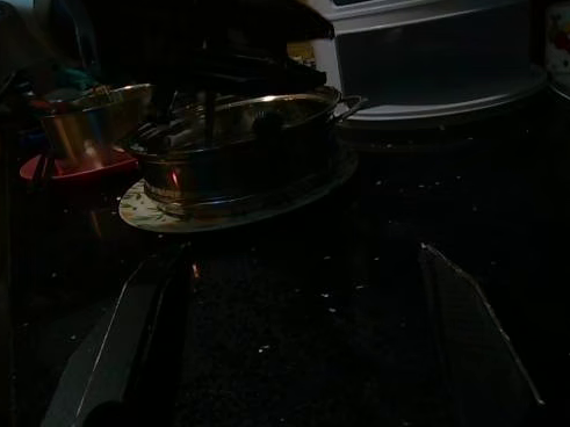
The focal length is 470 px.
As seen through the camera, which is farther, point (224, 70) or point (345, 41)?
point (345, 41)

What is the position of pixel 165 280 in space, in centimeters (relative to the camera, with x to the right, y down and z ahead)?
(-2.2, 1.2, 8.8)

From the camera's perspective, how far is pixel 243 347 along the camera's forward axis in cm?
20.5

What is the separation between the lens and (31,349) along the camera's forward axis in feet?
0.766

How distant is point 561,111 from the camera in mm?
416

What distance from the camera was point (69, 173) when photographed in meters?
0.471

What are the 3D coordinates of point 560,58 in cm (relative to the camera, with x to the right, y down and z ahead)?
(25.7, -14.6, 44.5)

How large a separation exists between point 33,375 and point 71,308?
55 millimetres

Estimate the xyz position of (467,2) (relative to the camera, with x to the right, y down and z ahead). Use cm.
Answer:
(15.4, -17.9, 39.6)

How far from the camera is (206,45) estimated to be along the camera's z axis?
269mm

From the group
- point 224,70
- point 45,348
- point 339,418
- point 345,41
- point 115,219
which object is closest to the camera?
point 339,418

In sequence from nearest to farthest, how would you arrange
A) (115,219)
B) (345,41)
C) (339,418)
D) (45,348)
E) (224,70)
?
1. (339,418)
2. (45,348)
3. (224,70)
4. (115,219)
5. (345,41)

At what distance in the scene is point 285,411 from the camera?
17.0 cm

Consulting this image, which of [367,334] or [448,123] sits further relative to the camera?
[448,123]

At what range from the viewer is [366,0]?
460mm

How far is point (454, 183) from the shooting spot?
0.327 m

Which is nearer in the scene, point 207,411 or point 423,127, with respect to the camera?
point 207,411

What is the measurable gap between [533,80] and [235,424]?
433 mm

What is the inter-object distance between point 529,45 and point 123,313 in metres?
0.563

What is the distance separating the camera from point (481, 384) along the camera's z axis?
83mm

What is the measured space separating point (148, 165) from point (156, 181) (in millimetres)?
14

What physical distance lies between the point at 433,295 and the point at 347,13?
1.295 ft

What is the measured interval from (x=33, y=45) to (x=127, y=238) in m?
0.140
